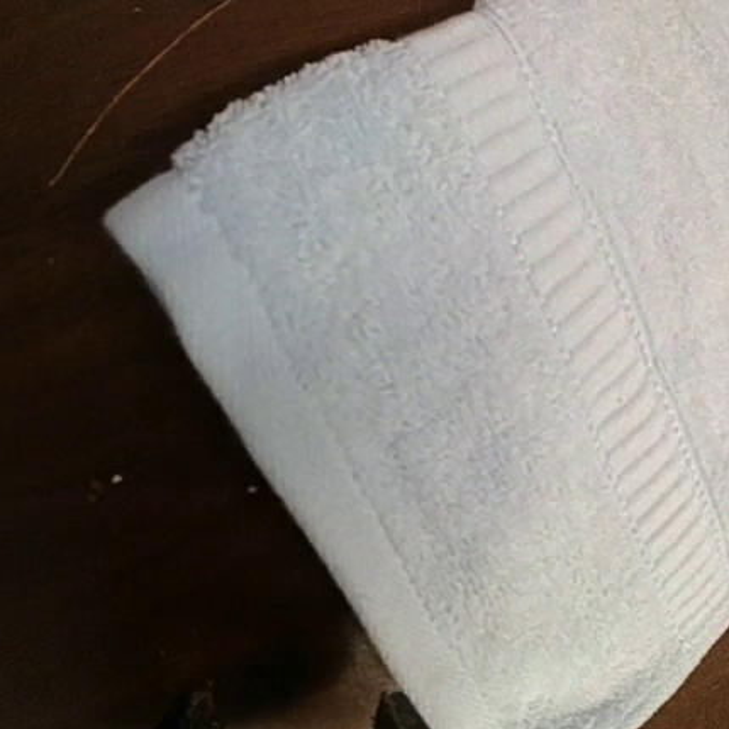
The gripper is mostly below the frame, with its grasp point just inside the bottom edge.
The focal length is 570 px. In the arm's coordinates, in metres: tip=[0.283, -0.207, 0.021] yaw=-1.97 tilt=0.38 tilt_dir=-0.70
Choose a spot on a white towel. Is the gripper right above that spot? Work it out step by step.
White towel: at (480, 272)
Where the gripper would land: (283, 683)
Error right in the image ≈ 0.035 m
Error up in the image ≈ 0.081 m
Image right, in the arm's axes = (cos(yaw), sin(yaw)) = (cos(-1.97), sin(-1.97)) = (-0.389, -0.921)
Image up, in the arm's axes = (-sin(yaw), cos(yaw)) = (0.921, -0.389)
Move = error right × image right + error up × image up = 0.035 × (-0.389, -0.921) + 0.081 × (0.921, -0.389) = (0.061, -0.064) m
Goal = tip + move = (0.283, -0.207) + (0.061, -0.064) = (0.344, -0.271) m
Length of the move = √(0.061² + (-0.064)²) = 0.088 m
Lined up (within 0.02 m)? 0.088 ≥ 0.02, so no
